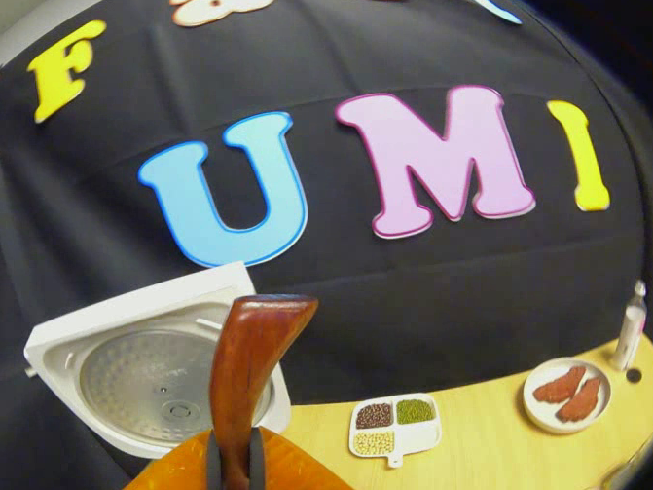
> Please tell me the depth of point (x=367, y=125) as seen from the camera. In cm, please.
54.7
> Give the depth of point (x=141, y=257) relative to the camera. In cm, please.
56.7
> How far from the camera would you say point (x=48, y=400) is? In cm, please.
44.7
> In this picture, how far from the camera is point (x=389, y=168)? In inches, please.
22.3
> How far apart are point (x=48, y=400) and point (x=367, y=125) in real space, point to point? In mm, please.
1032
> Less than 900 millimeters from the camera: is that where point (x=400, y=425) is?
yes
